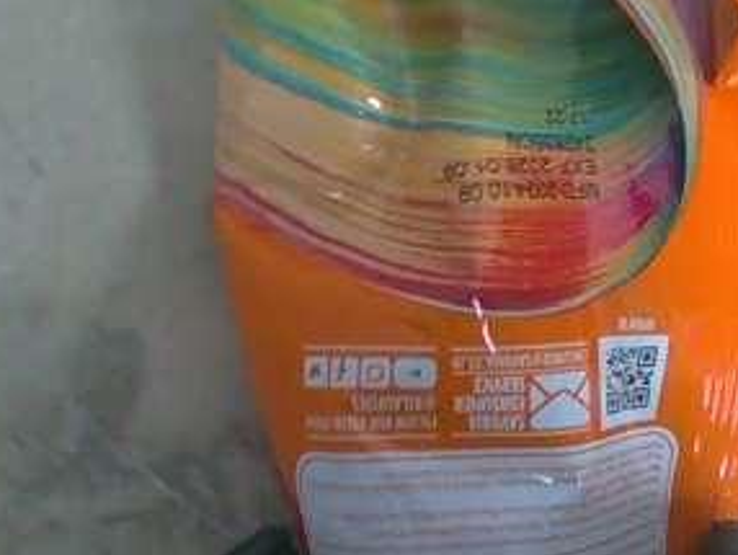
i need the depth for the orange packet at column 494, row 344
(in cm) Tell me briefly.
Close to 11.8 cm.
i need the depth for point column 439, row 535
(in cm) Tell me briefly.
Close to 11.9 cm.
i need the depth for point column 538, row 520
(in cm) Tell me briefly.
Close to 12.2 cm.
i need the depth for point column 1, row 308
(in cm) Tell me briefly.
Close to 14.0 cm.
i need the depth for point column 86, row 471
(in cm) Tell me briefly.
Close to 14.5 cm.
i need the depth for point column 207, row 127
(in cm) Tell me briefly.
Close to 14.4 cm.
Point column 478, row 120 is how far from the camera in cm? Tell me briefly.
Estimated at 11.6 cm.
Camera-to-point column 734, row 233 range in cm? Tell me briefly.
It's about 13.1 cm away.
